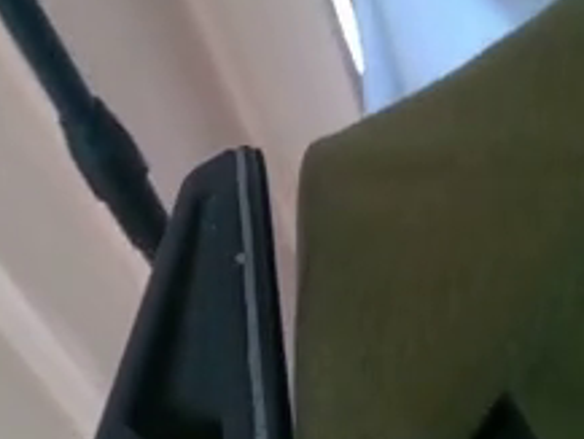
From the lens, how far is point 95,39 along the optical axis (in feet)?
2.357

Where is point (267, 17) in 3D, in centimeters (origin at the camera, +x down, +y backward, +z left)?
(-17.2, -74.2, 2.3)

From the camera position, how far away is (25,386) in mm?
1095

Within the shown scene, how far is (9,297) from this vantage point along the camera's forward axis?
95.2 cm

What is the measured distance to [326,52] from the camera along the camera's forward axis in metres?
0.769

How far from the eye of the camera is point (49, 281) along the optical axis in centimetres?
94.1

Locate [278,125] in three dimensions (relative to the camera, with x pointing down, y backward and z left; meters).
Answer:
(-0.089, -0.821, 0.016)

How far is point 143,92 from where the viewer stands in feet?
2.505

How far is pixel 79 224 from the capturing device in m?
0.885

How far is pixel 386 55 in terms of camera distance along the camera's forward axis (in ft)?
1.828

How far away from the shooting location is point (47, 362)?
104.6 cm
